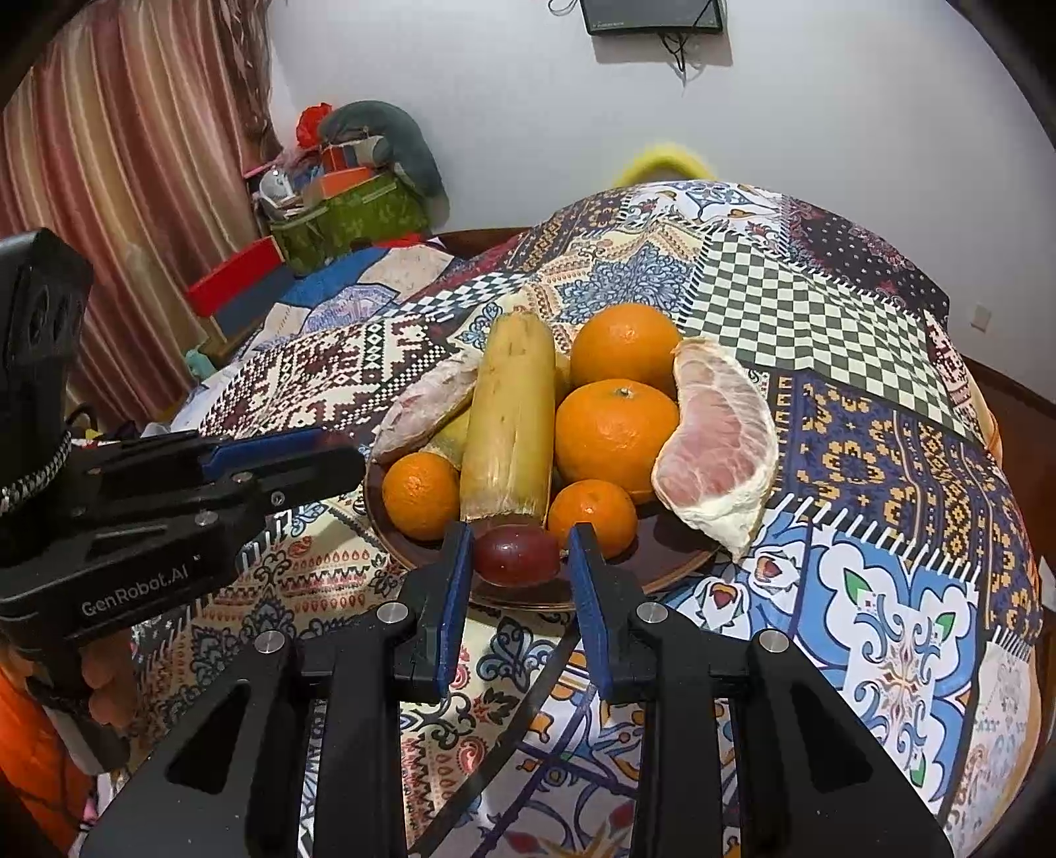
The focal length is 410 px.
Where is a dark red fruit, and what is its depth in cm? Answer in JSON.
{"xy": [511, 555], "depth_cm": 11.5}
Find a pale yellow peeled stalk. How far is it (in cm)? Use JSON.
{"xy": [507, 460], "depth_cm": 15.2}
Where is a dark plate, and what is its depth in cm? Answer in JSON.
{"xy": [668, 549], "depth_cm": 14.9}
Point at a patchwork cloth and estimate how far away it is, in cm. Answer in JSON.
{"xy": [856, 439], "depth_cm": 17.9}
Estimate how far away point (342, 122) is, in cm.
114.9
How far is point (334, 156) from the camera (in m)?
1.19
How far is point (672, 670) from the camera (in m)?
0.06
